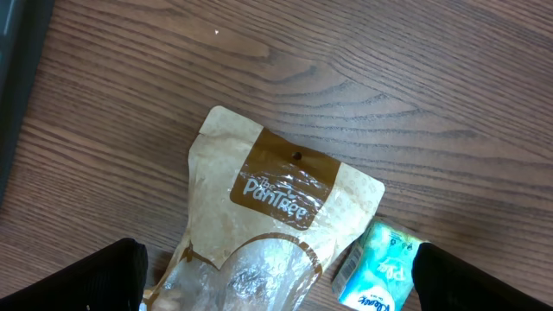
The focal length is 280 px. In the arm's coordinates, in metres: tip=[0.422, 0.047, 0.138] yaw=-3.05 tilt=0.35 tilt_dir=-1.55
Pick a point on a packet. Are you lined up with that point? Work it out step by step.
Packet: pixel (282, 203)
Going straight down, the gripper lands at: (271, 184)
Error right in the picture: about 0.010 m
Error up in the picture: about -0.015 m
Picture right, in the arm's axes = (cos(yaw), sin(yaw)) = (cos(-3.05), sin(-3.05)) = (-0.996, -0.091)
Picture up, in the arm's axes = (-sin(yaw), cos(yaw)) = (0.091, -0.996)
Move = error right * picture right + error up * picture up = 0.010 * (-0.996, -0.091) + (-0.015) * (0.091, -0.996) = (-0.011, 0.014) m
Goal = tip + move = (0.422, 0.047) + (-0.011, 0.014) = (0.411, 0.061) m
Length of the move = sqrt((-0.011)^2 + 0.014^2) = 0.018 m
Lined up (within 0.02 m)? 0.018 < 0.02, so yes
